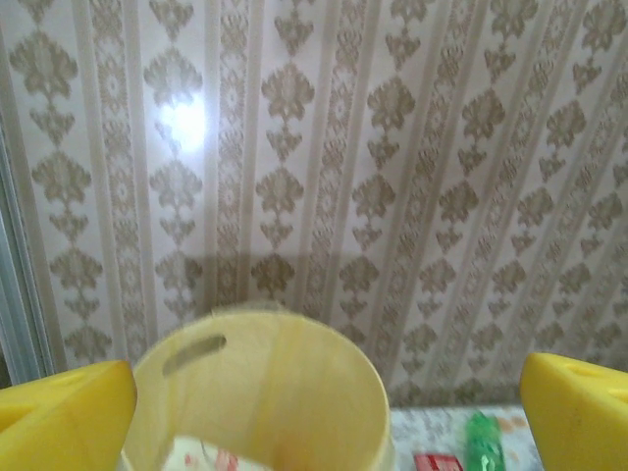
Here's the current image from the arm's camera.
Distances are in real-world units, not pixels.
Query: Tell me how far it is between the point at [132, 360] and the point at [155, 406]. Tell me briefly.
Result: 24.2 cm
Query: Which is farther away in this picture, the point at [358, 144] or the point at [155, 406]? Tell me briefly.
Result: That would be the point at [358, 144].
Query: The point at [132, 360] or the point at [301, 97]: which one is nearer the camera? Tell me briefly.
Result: The point at [301, 97] is the nearer one.
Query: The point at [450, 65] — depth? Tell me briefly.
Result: About 51.0 cm from the camera.
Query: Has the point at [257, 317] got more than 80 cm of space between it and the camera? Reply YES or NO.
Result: NO.
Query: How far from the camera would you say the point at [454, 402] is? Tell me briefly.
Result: Approximately 80.4 cm.
